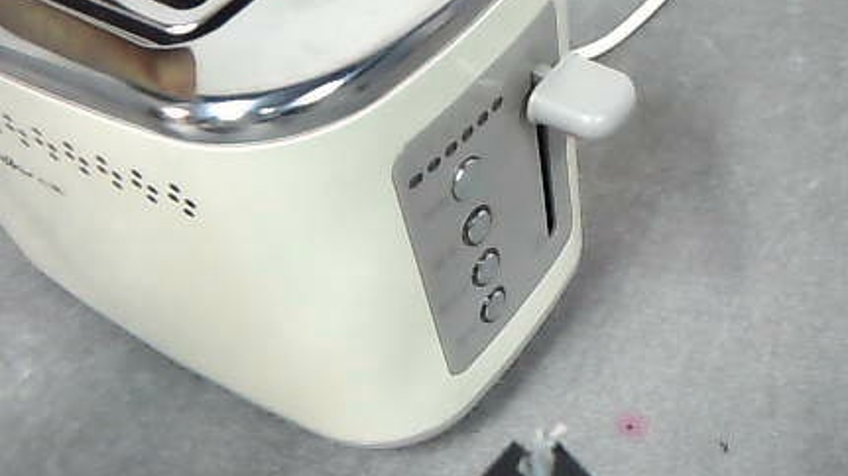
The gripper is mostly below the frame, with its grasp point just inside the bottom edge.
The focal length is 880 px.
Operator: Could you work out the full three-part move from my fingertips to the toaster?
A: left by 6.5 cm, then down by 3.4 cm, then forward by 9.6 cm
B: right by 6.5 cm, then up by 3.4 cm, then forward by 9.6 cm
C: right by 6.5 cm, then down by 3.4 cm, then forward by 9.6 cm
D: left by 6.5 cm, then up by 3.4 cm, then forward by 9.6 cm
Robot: D
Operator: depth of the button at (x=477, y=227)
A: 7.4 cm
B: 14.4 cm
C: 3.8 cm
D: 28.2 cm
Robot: D
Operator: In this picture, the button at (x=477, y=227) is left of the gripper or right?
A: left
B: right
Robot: A
